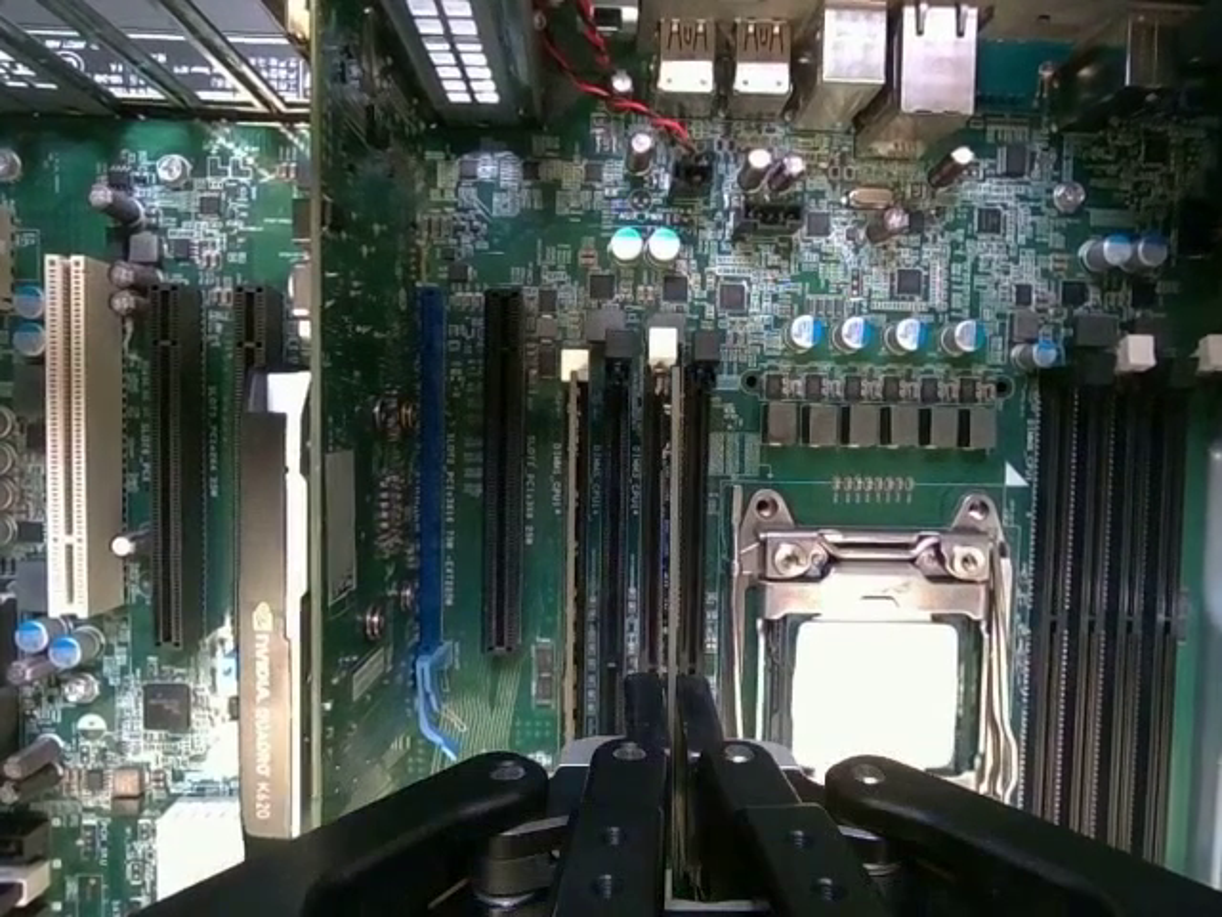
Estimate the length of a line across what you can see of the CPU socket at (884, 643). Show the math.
Real size ≈ 7.1 cm
Edges: (734, 641), (1009, 646)
Apparent size = sqrt((1009 - 734)^2 + (646 - 641)^2) = 275 px
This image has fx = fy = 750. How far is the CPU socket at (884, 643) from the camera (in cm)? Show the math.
Depth = focal length * real size / apparent size = 750 * 7.1 / 275 = 19.4 cm
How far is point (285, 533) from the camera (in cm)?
12.4
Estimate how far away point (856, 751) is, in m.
0.191
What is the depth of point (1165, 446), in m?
0.193
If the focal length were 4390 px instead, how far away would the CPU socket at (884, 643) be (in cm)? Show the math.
Depth = focal length * real size / apparent size = 4390 * 7.1 / 275 = 113.3 cm
